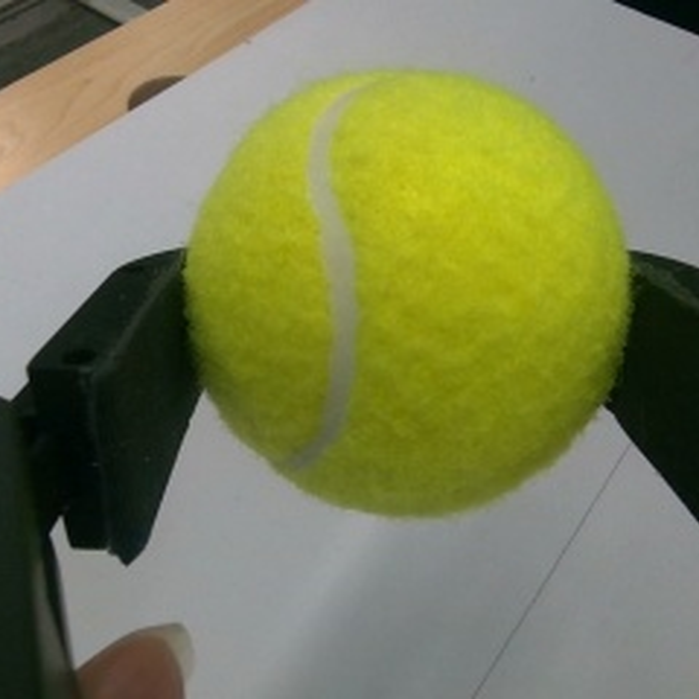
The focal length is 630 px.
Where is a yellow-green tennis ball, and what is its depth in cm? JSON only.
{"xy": [406, 260], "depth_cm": 8.0}
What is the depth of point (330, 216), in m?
0.082
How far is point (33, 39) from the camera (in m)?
1.538
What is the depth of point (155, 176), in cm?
31.8
